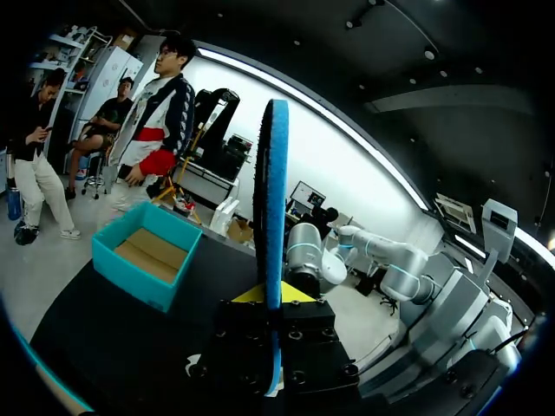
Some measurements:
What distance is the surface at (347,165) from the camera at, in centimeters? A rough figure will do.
Roughly 330 centimeters.
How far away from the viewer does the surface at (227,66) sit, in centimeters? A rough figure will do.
The surface at (227,66) sits about 245 centimeters away.
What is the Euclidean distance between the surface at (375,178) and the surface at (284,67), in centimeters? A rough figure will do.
It comes to 284 centimeters.
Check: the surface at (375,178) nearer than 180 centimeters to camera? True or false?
False
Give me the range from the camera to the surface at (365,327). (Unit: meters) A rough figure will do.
Maybe 2.21 meters.
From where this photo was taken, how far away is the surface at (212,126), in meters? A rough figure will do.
Roughly 2.03 meters.
